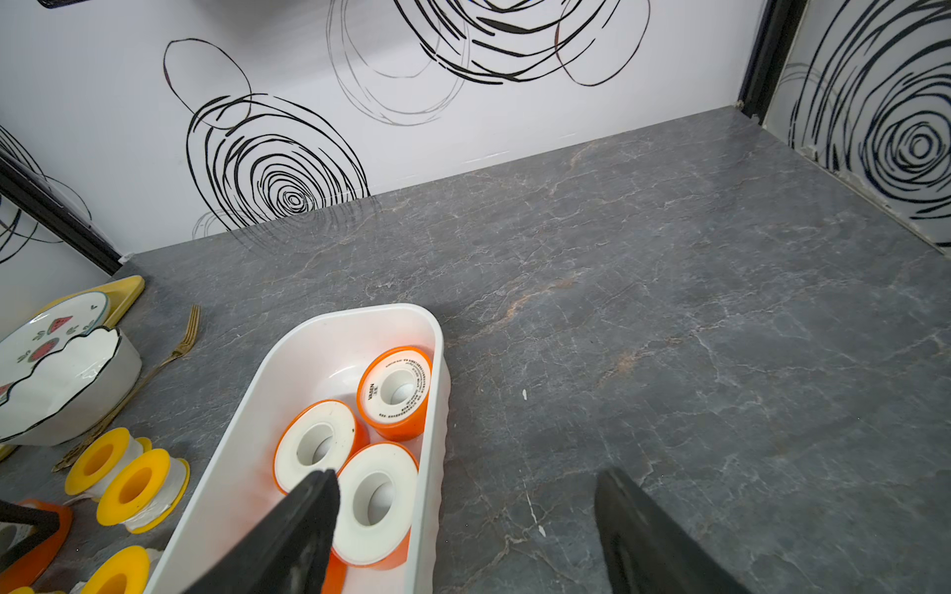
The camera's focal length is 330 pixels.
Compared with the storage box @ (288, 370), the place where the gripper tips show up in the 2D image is lower.
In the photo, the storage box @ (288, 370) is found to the left of the gripper.
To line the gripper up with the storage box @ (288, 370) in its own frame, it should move 16.2 cm left and 10.2 cm down.
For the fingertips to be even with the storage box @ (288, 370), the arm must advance 17.6 cm.
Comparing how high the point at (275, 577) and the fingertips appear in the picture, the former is lower.
